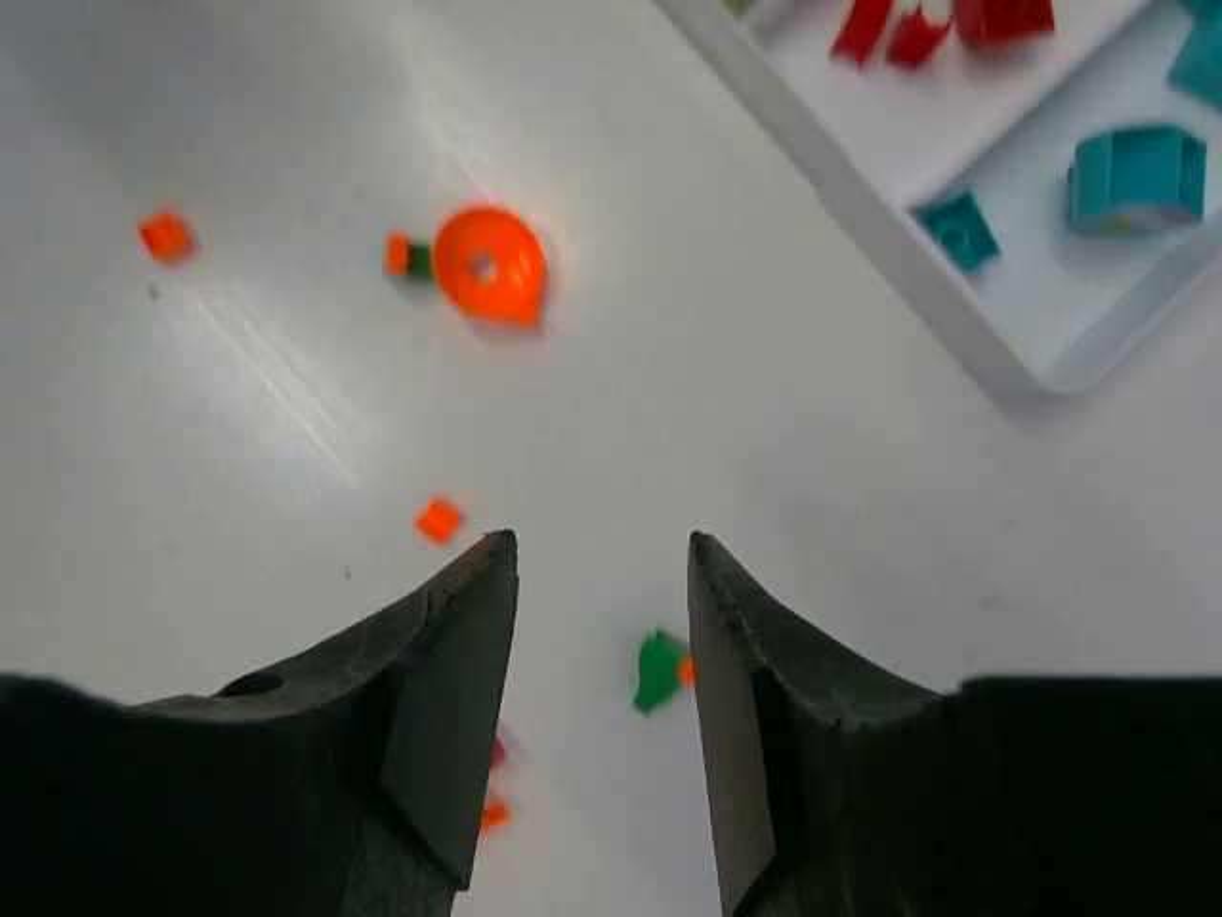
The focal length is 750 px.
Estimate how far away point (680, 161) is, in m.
0.334
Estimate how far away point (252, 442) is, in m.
0.336
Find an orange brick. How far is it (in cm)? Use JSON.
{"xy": [167, 234], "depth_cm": 32.3}
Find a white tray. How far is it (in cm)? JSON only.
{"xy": [884, 138], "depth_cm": 33.2}
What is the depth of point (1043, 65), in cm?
33.3
